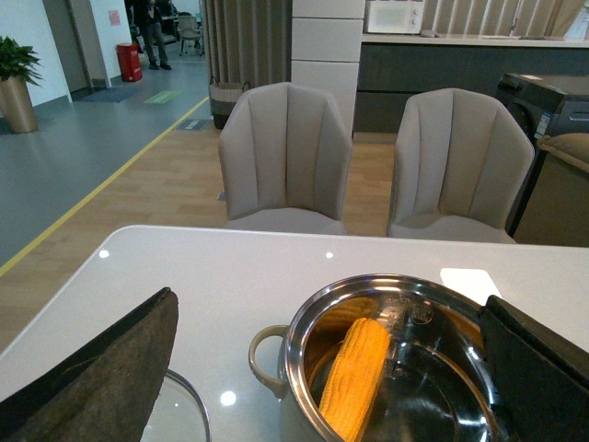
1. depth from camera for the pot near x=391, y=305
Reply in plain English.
Looks like 0.437 metres.
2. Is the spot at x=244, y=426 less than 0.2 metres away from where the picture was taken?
no
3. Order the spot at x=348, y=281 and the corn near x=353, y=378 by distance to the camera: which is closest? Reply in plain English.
The nearer one is the corn near x=353, y=378.
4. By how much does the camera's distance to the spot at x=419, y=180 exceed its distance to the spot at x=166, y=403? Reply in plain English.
Approximately 0.939 metres.
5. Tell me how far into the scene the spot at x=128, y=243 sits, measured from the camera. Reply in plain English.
The depth is 0.766 metres.
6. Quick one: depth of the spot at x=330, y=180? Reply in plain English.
Roughly 1.378 metres.
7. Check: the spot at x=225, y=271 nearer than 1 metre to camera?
yes
